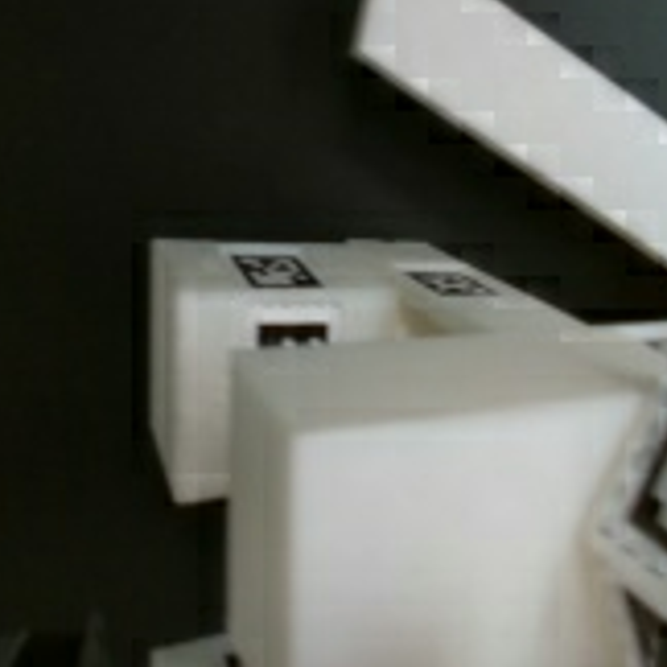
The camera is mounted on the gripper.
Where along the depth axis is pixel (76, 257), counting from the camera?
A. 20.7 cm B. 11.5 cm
A
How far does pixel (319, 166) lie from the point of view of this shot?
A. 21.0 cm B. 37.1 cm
A
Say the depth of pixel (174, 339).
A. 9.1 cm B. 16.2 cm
B
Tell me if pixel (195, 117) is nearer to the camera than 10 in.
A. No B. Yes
B
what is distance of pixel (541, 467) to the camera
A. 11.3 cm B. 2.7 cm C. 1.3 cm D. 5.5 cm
A
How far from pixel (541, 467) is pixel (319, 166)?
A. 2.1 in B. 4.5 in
B
